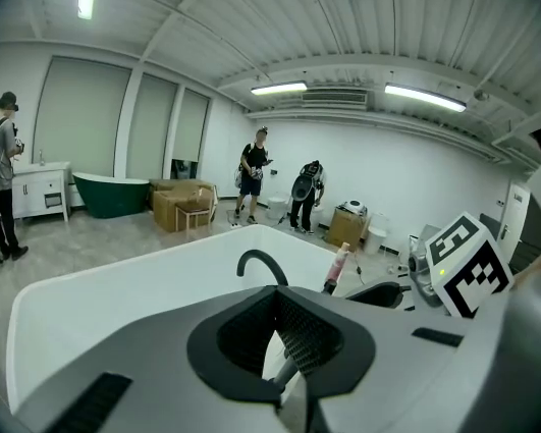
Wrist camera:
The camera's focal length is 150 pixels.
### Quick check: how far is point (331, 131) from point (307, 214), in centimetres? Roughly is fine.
203cm

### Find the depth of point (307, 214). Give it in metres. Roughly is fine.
2.86m

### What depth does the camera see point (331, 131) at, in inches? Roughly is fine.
121in

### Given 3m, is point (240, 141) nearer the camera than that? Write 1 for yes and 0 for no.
0

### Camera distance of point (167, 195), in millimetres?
1982mm

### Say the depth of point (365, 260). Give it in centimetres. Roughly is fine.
224cm

